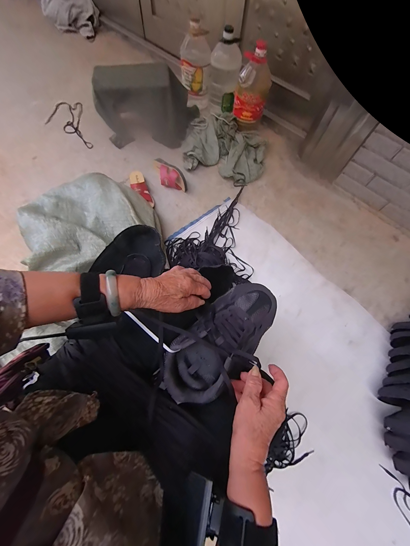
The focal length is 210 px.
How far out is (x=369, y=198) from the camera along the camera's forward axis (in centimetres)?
98.1

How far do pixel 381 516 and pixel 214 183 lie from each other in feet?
4.354

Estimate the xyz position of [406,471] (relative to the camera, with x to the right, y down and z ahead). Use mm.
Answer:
(585, 578, 605)

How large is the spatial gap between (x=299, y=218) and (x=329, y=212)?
6.66 inches

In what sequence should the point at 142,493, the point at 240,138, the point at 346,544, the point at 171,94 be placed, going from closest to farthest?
1. the point at 142,493
2. the point at 346,544
3. the point at 171,94
4. the point at 240,138

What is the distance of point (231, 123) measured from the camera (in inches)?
42.63

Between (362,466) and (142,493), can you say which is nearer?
(142,493)

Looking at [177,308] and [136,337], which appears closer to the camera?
[177,308]

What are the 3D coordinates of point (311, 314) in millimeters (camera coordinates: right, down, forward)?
(405, 157, 790)

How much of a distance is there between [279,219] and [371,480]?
959 millimetres

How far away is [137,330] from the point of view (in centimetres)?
35.7

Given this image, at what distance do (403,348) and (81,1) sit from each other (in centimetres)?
272.7

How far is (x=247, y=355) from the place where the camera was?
1.118ft

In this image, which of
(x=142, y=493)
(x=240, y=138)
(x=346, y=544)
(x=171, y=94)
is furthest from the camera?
(x=240, y=138)

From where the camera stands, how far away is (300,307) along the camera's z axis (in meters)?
0.800

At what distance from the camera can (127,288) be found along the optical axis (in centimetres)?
29.0

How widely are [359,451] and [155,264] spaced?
33.91 inches

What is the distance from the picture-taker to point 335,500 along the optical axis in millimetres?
638

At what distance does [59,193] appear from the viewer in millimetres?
805

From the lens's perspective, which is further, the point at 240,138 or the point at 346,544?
the point at 240,138

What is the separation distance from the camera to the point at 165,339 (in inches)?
14.65

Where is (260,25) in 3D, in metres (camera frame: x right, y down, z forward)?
(0.275, -1.220, 1.025)

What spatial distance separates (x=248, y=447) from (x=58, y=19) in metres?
2.645
